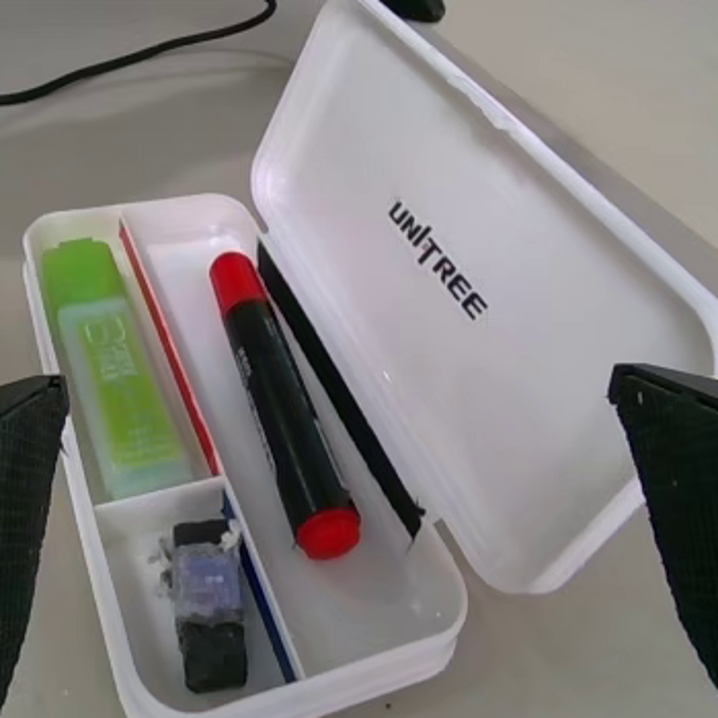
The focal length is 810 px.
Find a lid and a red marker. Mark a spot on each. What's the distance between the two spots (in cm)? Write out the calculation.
Lid: pixel (474, 286), depth ≈ 22.0 cm
Red marker: pixel (314, 497), depth ≈ 21.6 cm
Offset in the image plane ≈ 7.2 cm
Depth offset = 22.0 - 21.6 = 0.4 cm
Straight-line distance = √(offset in the image plane² + depth offset²) = √(7.2² + 0.4²) = 7.2 cm
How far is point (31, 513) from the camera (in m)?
0.087
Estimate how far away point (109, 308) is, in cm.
27.8
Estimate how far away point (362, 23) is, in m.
0.272
